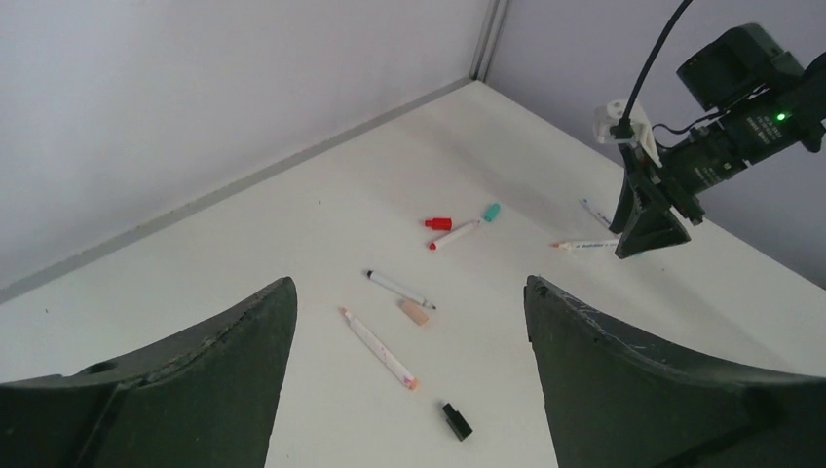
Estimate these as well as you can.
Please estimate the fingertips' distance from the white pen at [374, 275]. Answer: approximately 32.9 cm
